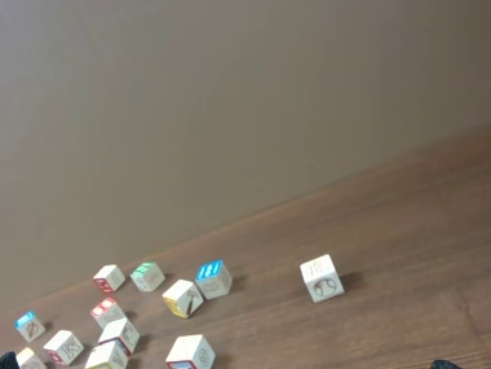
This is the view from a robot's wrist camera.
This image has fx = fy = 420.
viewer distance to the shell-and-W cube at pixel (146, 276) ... 0.569 metres
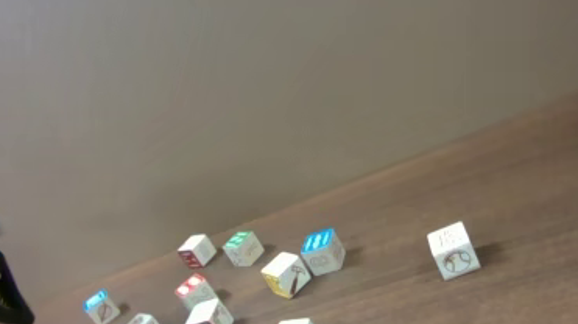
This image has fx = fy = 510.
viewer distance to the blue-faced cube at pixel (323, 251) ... 0.474 metres
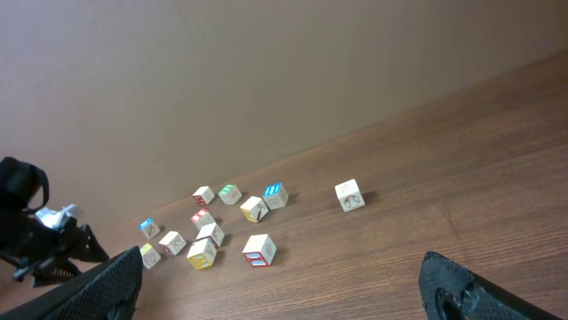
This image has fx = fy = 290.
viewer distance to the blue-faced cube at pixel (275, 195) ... 0.473 metres
